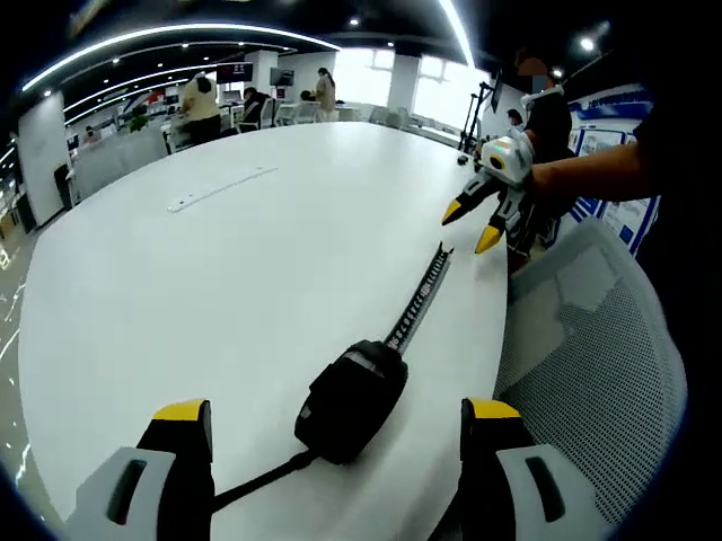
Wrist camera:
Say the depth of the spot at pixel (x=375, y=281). I'd estimate 29.4 cm.
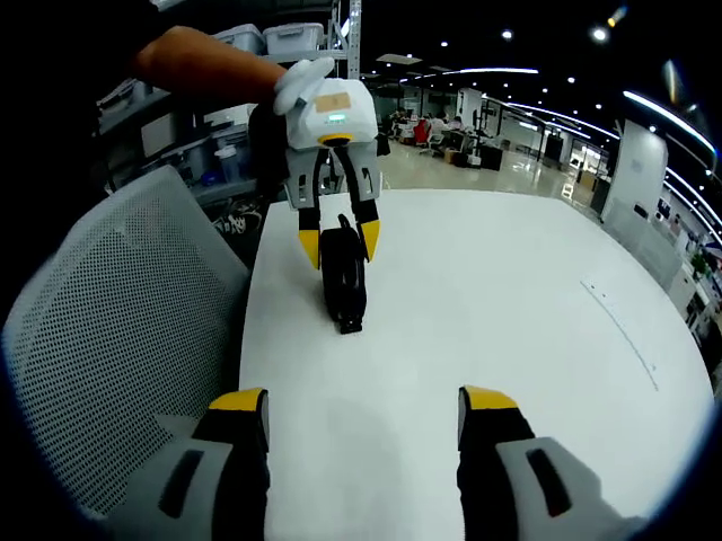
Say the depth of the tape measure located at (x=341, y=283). I'd estimate 24.4 cm.
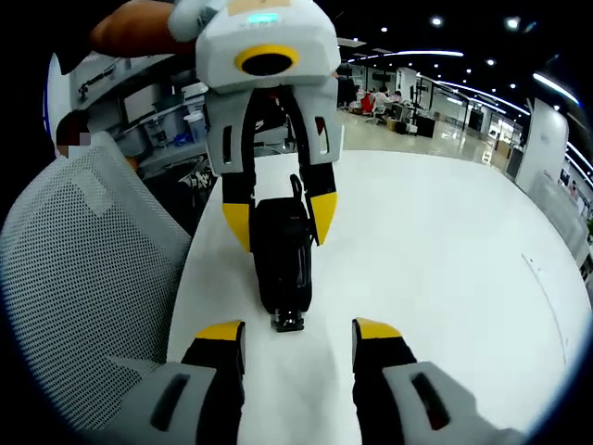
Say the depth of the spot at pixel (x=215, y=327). I'd estimate 8.9 cm.
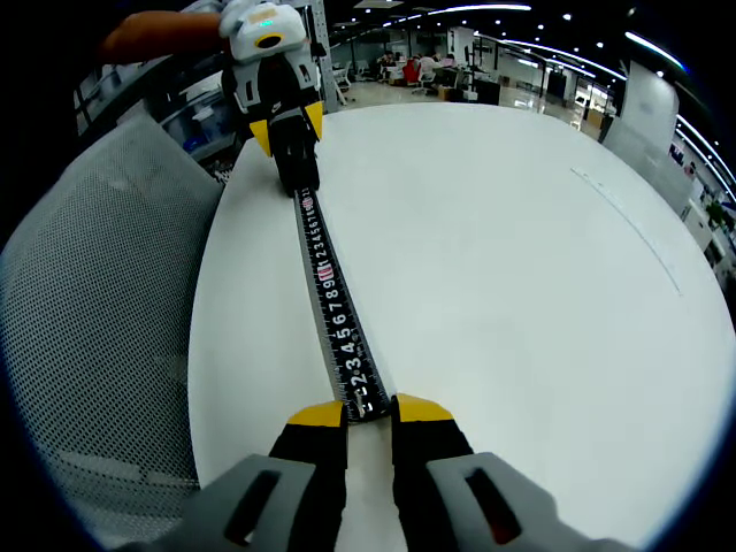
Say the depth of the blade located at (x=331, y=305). I'd estimate 15.9 cm.
